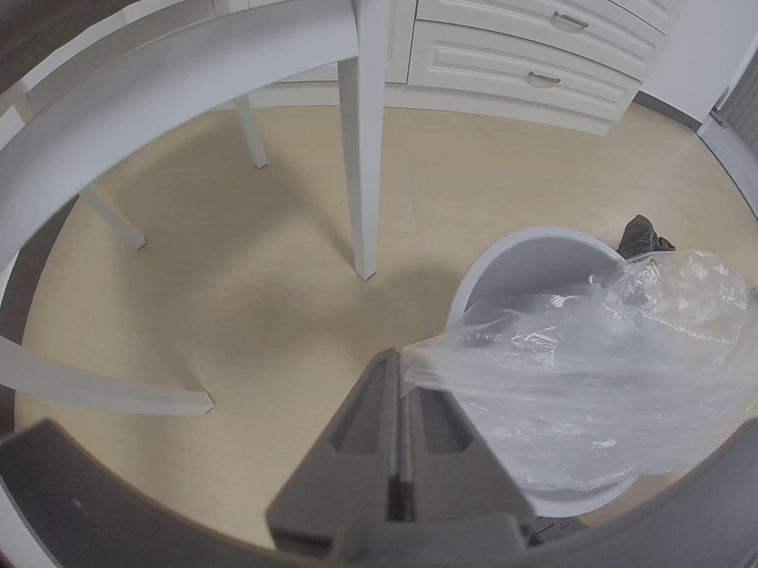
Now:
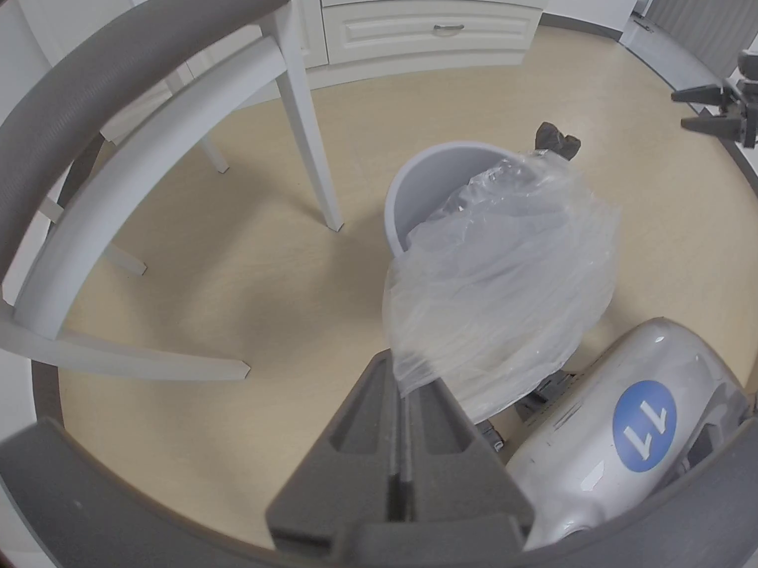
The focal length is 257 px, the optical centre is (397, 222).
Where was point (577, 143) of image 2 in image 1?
[669, 248]
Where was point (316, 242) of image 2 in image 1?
[336, 285]
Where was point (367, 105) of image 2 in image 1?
[437, 139]
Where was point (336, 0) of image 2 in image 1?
[433, 15]
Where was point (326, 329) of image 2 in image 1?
[315, 394]
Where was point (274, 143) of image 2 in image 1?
[324, 153]
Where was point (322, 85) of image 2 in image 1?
[394, 105]
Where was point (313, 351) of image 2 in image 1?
[292, 414]
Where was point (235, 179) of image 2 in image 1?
[269, 179]
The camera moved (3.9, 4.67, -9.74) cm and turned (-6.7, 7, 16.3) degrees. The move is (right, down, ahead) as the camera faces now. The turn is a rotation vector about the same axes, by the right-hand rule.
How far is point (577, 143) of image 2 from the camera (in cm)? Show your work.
In image 1: (669, 248)
Lens distortion: too large to triangulate
Estimated depth ≈ 45.2 cm
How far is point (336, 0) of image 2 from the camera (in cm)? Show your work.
In image 1: (433, 15)
Lens distortion: too large to triangulate
Estimated depth ≈ 54.0 cm
